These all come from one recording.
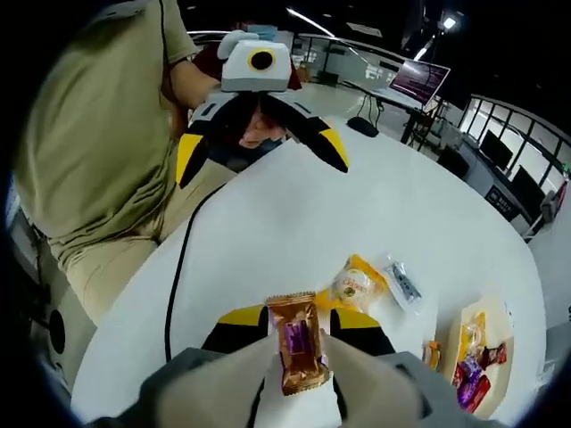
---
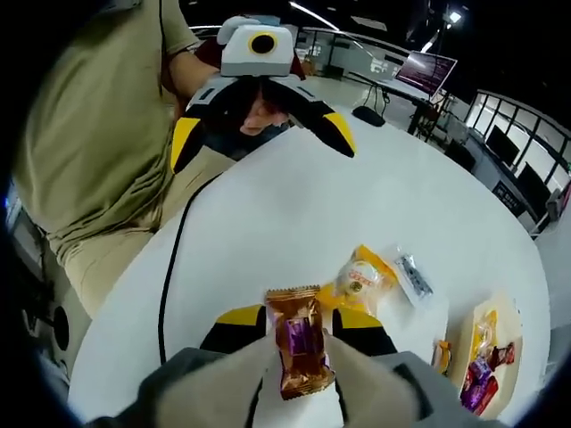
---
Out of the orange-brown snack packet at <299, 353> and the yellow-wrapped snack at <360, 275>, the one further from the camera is the yellow-wrapped snack.
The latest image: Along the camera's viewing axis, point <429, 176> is 31.2 cm out.
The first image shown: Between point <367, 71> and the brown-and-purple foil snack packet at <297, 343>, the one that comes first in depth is the brown-and-purple foil snack packet at <297, 343>.
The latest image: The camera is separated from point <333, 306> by 12.8 cm.
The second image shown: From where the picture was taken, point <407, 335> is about 12.8 cm away.
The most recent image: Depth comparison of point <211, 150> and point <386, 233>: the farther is point <211, 150>.
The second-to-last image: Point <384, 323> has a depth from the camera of 15.2 cm.
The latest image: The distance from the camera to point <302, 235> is 18.4 cm.
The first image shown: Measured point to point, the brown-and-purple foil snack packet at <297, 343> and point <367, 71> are 546.4 cm apart.
